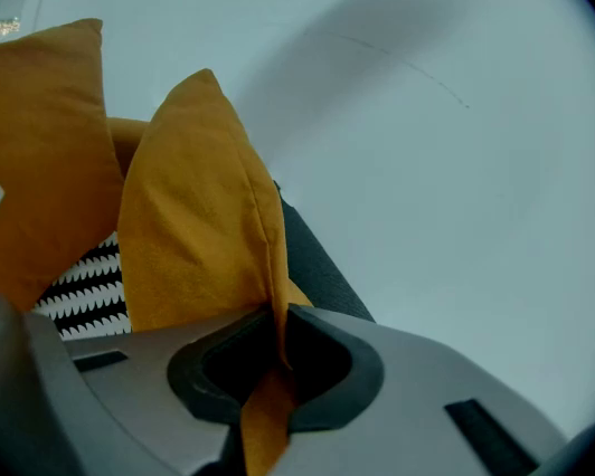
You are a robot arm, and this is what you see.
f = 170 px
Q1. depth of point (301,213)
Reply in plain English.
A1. In this image, the depth of point (301,213) is roughly 29.3 cm.

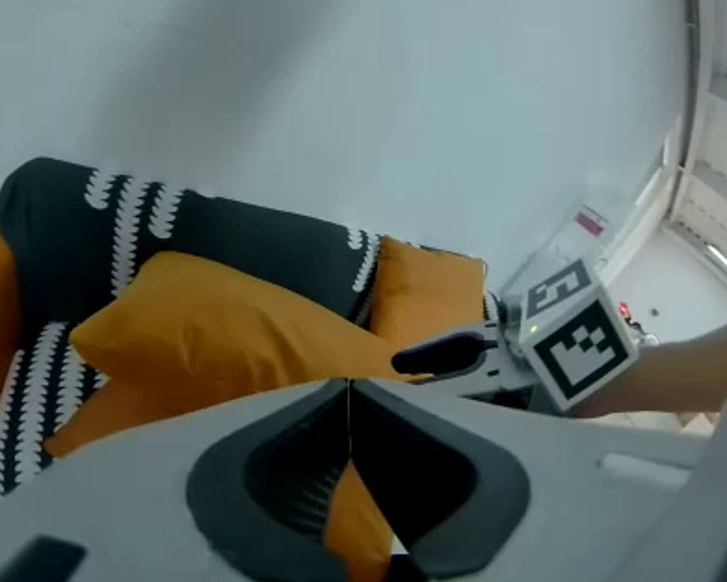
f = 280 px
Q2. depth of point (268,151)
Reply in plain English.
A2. In this image, the depth of point (268,151) is roughly 51.7 cm.

